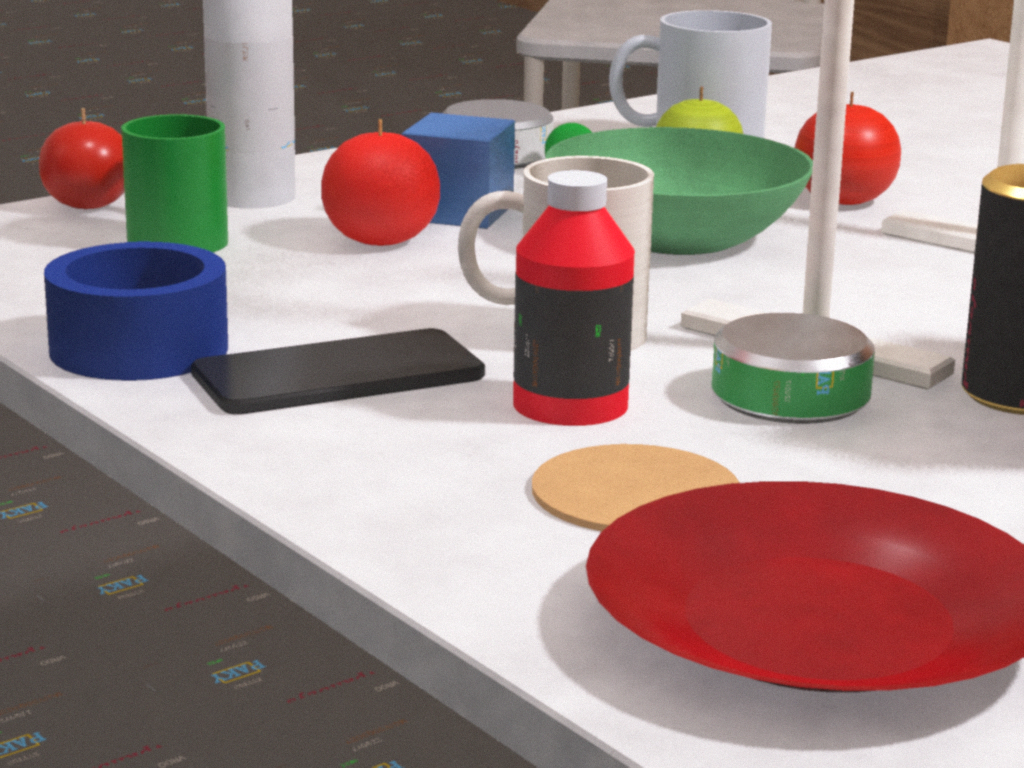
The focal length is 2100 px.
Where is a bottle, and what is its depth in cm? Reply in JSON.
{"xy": [573, 308], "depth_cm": 105.9}
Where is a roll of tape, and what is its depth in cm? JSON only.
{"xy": [135, 317], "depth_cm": 111.9}
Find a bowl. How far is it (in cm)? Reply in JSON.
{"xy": [704, 174], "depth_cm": 145.5}
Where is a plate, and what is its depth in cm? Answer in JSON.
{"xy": [815, 585], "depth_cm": 90.5}
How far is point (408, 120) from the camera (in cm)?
445.8
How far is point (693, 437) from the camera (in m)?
1.071
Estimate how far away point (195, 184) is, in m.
1.326
